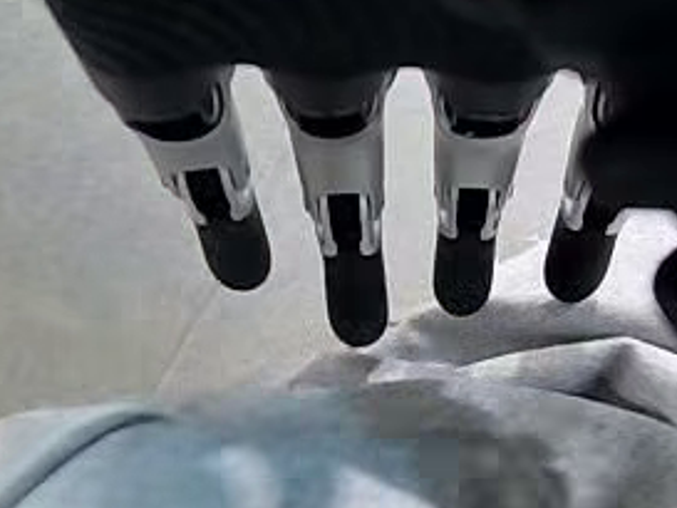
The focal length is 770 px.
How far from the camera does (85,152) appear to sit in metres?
0.290

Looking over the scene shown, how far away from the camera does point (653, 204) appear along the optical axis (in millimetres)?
64

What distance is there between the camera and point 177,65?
90mm

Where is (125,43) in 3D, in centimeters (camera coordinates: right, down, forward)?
(-2.2, -2.1, 8.9)

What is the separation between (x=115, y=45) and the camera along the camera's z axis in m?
0.090

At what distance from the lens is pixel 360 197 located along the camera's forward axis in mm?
158

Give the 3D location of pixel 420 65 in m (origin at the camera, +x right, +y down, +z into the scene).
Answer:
(0.009, -0.019, 0.087)

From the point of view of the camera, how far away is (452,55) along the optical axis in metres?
0.085

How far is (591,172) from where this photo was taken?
68mm

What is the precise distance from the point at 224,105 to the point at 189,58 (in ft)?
0.139

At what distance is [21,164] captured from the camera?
0.941ft

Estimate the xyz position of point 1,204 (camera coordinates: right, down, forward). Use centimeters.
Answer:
(-11.6, -1.5, 28.9)

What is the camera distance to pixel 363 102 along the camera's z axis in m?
0.127
